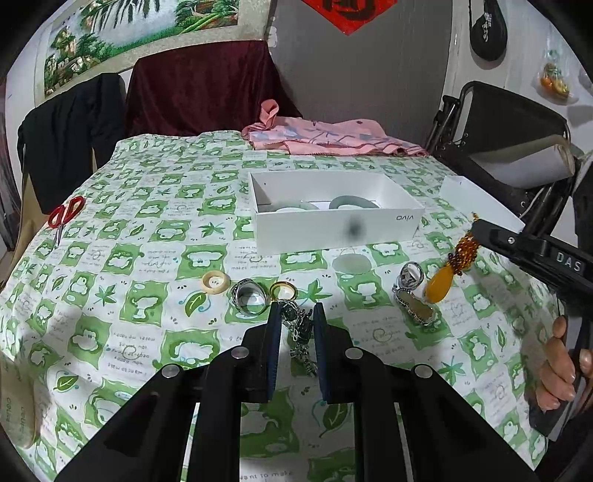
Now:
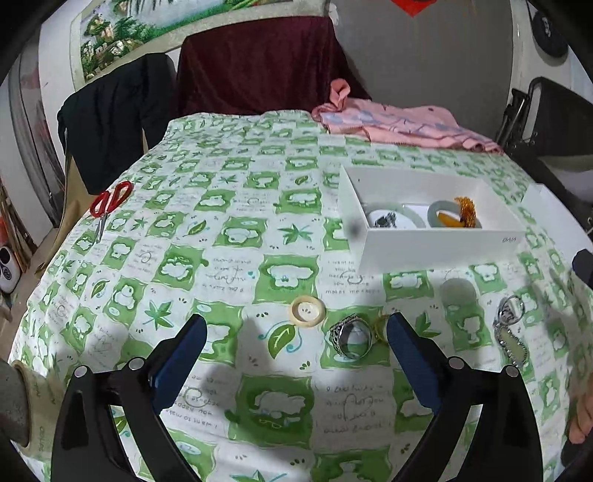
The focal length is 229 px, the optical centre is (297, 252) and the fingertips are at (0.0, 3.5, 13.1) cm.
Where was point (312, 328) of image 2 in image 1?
[219, 294]
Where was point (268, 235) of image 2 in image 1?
[191, 231]
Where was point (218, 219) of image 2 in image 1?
[153, 223]
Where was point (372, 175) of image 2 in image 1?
[277, 178]
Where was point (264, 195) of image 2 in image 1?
[190, 202]
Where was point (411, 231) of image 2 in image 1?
[294, 213]
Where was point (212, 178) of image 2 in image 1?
[150, 192]
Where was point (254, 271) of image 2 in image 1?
[177, 257]
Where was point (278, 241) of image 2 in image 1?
[198, 235]
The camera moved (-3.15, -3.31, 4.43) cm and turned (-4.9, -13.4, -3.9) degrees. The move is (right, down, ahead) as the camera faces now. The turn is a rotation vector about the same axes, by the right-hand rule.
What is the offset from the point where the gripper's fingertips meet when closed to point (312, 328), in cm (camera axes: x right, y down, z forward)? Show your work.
Same point in image 1: (219, 294)
Lens distortion: small
Corrected for the turn = (219, 294) rotated by (4.9, 13.4, 3.9) degrees = (274, 269)
Disparity in y = 269 − 328 = -59 px
Pixels from centre = 269 − 252 = 17 px
Depth = (focal length × move down − pixels from centre × move ahead) / disparity = (229 × (-3.31) − 17 × 4.43) / (-59) = (-757.99 − 75.31) / (-59) = -833.3 / (-59) = 14.1 cm
Right of the camera ≈ 1.0 cm
Down from the camera ≈ 4.9 cm
From the fingertips = (right, down, depth) − fingertips = (1.0, 4.9, 14.1) − (0.0, 3.5, 13.1) = (1.0, 1.4, 1.0) cm
If I closed now, would that point be between the fingertips? maybe
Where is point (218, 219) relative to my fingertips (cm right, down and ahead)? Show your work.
Same point in image 1: (153, 223)
Lens distortion: too large to triangulate
Depth by eye ≈ 21.7 cm
Right of the camera ≈ -7.9 cm
Down from the camera ≈ -3.3 cm
From the fingertips = (right, down, depth) − fingertips = (-7.9, -3.3, 21.7) − (0.0, 3.5, 13.1) = (-7.9, -6.8, 8.6) cm
If I closed now, would that point be between the fingertips? no
